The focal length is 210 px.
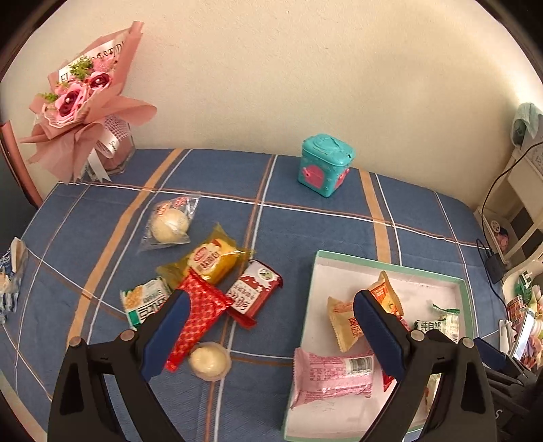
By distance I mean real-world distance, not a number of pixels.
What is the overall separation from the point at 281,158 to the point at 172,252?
0.941 ft

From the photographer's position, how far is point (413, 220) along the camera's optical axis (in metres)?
0.341

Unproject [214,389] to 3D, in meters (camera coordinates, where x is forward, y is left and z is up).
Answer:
(0.173, 0.061, -0.169)

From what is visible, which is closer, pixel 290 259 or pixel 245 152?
pixel 290 259

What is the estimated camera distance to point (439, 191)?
43.5cm

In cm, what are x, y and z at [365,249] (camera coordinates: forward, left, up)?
(29.2, -14.3, -2.4)

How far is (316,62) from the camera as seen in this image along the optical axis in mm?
293

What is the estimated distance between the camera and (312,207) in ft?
1.107

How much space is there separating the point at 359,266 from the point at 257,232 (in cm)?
15.1

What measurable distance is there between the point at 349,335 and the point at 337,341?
2.6 cm

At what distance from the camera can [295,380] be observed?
160 mm

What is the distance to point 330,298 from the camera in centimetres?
22.1

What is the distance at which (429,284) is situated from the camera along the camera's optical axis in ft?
0.852

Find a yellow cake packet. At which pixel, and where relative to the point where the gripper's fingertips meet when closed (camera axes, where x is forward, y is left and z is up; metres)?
(212, 261), offset (0.092, 0.064, 0.003)

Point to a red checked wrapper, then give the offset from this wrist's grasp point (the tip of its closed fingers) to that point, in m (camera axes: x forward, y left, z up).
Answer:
(200, 316), offset (0.065, 0.073, -0.051)

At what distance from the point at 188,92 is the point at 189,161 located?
16.6 cm

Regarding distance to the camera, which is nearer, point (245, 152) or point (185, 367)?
point (185, 367)

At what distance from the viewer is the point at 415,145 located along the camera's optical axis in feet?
1.232

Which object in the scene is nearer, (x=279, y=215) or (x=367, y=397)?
(x=367, y=397)

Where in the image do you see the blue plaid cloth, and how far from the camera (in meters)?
(305, 210), 0.331 meters
